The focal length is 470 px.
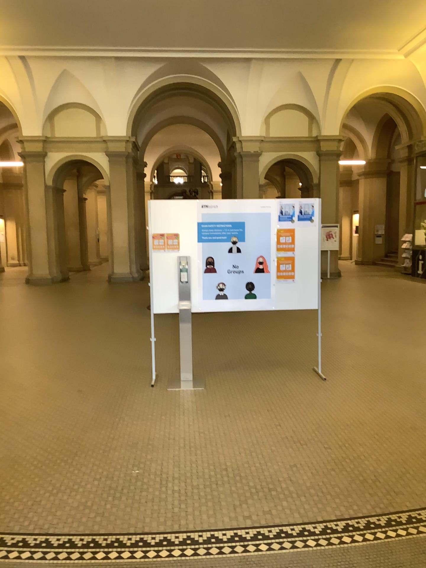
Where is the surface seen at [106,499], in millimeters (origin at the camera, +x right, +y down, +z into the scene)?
(-623, 1308, 2775)

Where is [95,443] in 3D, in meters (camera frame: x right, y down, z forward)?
(-0.87, 1.24, 3.52)

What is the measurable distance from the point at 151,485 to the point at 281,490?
0.80 m

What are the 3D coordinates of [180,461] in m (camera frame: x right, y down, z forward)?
(-0.22, 1.26, 3.22)

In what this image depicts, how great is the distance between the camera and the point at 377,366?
4.98 m

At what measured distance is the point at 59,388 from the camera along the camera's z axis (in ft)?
15.2

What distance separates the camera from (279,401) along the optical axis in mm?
4289

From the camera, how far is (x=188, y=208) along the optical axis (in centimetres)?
495

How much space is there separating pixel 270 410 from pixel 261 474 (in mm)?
1102

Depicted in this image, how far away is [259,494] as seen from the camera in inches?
110

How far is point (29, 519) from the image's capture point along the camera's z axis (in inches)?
102

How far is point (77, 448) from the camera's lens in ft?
11.3

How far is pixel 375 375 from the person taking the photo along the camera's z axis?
478 centimetres

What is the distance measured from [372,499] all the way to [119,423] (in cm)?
203

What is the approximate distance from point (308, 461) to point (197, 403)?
4.44 ft

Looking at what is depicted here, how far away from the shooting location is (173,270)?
16.3 feet
